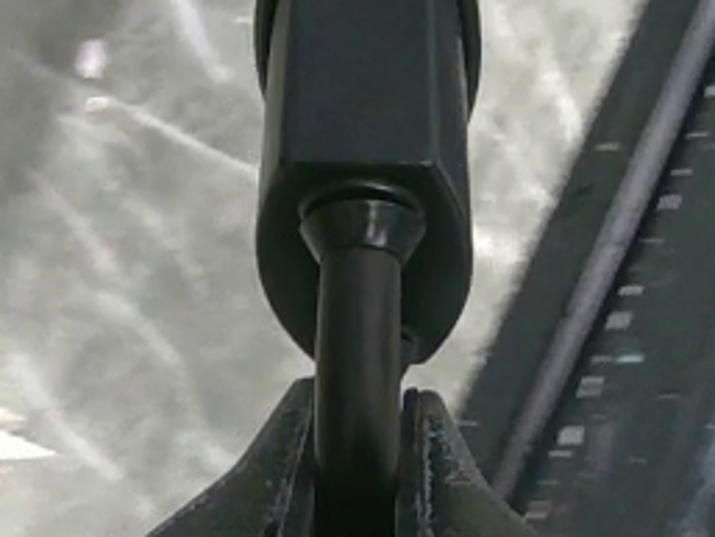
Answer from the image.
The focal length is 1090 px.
From where the camera sits, does pixel (418, 271) lie nearer than pixel (479, 399)? Format: JSON
Answer: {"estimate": true}
Between pixel (568, 129) and pixel (134, 438), what's closest to the camera? Format: JSON
Answer: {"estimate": "pixel (134, 438)"}
Depth reading at pixel (399, 198) (inches)? Format: JSON
Answer: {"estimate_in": 4.4}
Depth estimate for pixel (674, 201), please. I need it in inches. Format: JSON
Answer: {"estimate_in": 13.5}
What's the length of the vector from pixel (134, 438) to pixel (568, 129) (inches)? Format: JSON
Answer: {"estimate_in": 6.0}
From the camera, how far is pixel (657, 446) (inches)? Format: JSON
Answer: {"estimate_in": 13.6}
